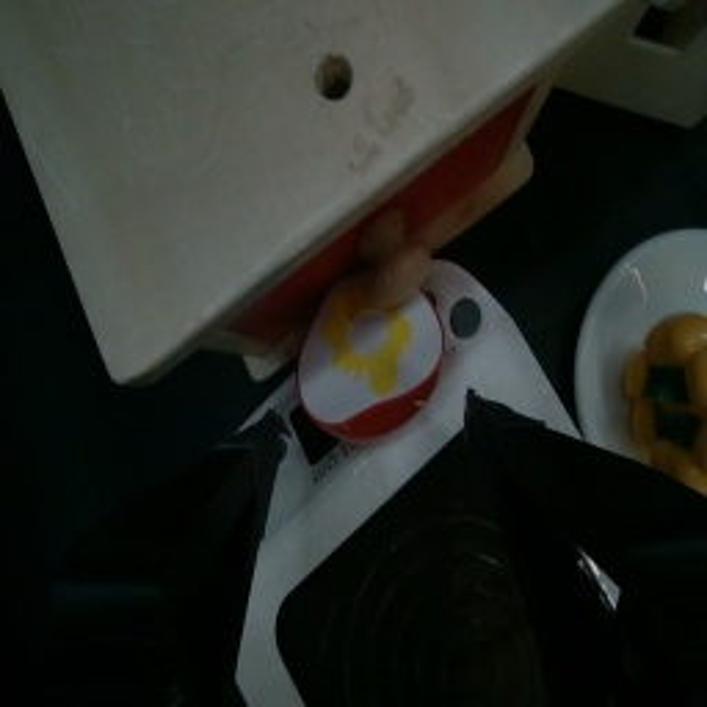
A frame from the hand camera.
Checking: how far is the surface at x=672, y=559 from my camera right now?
7.1 cm

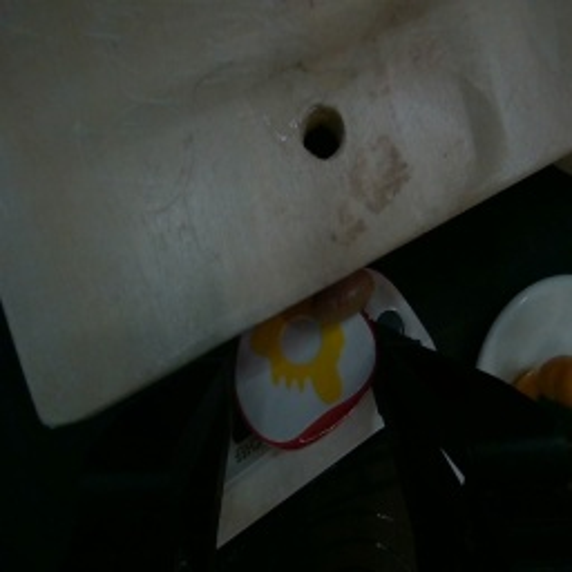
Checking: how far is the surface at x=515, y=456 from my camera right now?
7.1 cm

